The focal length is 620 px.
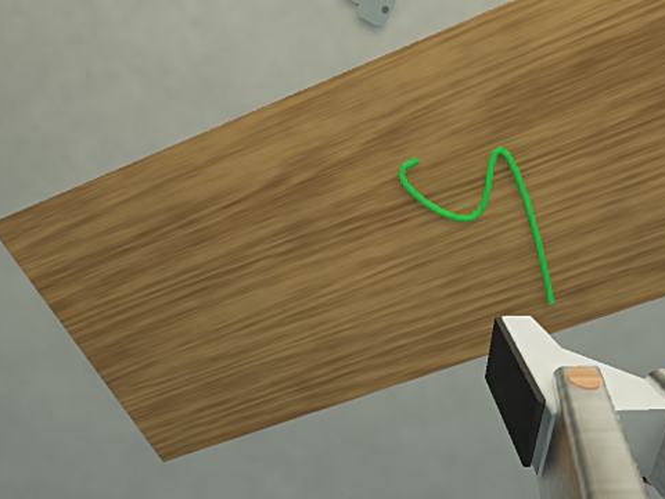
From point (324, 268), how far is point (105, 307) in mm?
153

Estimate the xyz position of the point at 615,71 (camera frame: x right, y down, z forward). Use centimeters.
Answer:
(16.3, -10.3, 36.2)

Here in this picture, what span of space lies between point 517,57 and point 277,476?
361 mm

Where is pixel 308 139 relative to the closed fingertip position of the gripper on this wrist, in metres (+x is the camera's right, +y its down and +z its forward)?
(0.002, -0.084, 0.264)

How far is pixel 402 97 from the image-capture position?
14.26 inches

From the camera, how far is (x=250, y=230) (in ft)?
1.302

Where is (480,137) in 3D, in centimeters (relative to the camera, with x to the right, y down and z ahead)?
(8.9, -6.7, 37.6)

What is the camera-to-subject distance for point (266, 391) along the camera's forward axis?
0.459m

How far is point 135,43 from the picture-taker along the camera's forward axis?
34.0cm

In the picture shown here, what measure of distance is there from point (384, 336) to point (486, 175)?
135 mm

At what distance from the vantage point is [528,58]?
0.356 meters

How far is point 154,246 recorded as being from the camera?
1.307 ft

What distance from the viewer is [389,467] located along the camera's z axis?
1.648 feet

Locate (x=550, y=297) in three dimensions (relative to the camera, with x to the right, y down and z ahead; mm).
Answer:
(149, 33, 427)

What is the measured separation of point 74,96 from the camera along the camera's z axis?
352 mm

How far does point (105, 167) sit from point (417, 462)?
12.99 inches

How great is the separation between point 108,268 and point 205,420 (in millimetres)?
145

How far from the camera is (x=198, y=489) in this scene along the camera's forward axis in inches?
19.86

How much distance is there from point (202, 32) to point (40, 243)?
0.174 metres
